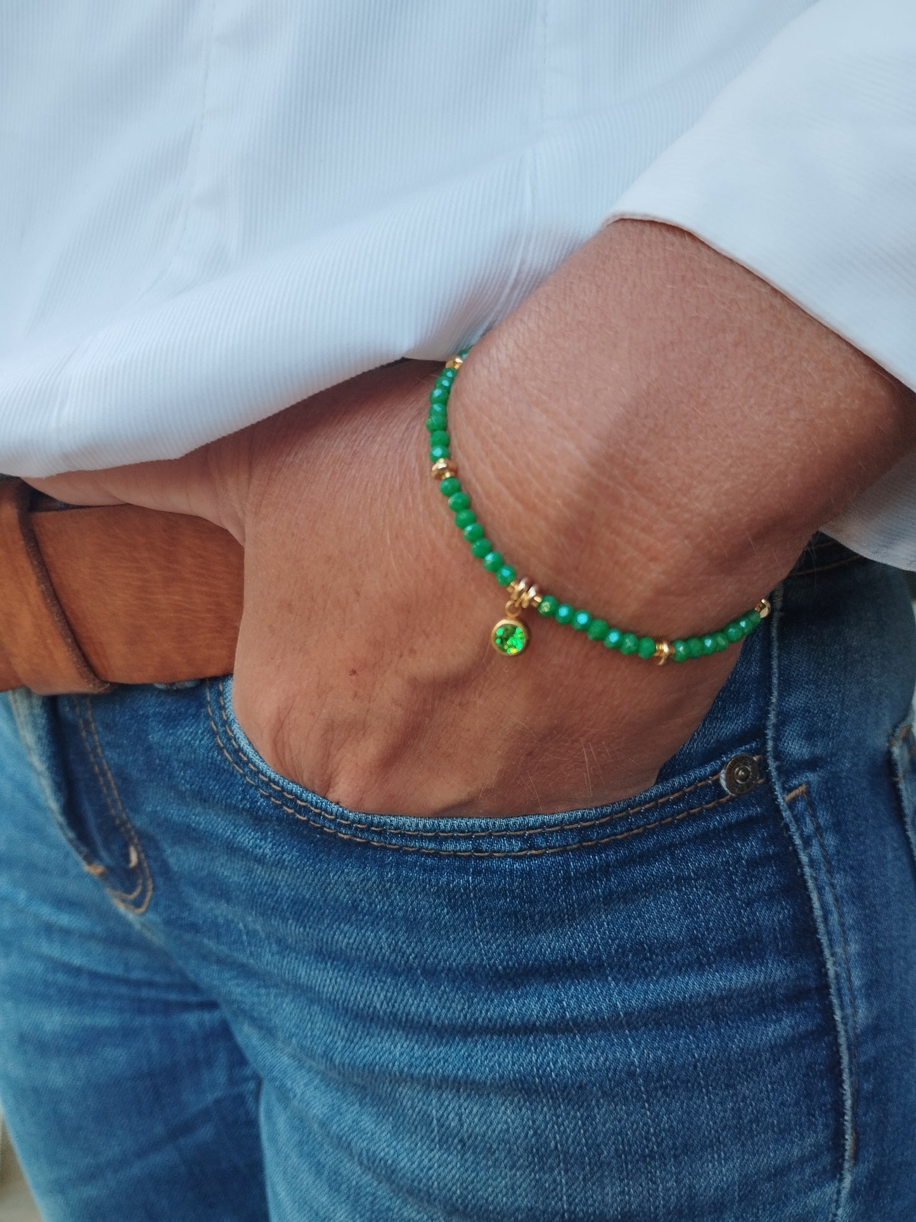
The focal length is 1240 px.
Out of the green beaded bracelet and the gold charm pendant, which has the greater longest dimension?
That's the green beaded bracelet.

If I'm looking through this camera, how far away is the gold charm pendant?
About 22.2 cm from the camera.

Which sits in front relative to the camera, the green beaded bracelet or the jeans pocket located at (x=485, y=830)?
The green beaded bracelet, I think.

